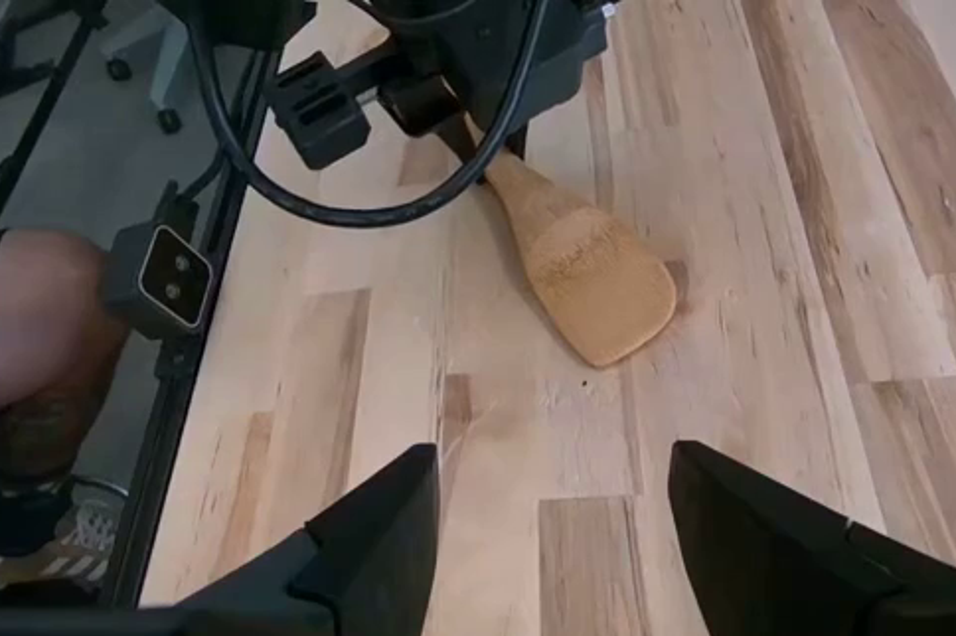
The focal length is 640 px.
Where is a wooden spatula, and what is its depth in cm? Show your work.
Location: (603, 287)
Endpoints: (532, 286), (610, 216)
Apparent span = sqrt((610 - 532)^2 + (286 - 216)^2) = 105 px
Real span ≈ 5.5 cm
Distance = focal length * real span / apparent span = 640 * 5.5 / 105 = 33.5 cm
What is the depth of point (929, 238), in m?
0.291
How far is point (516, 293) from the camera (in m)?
0.322
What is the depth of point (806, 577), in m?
0.067
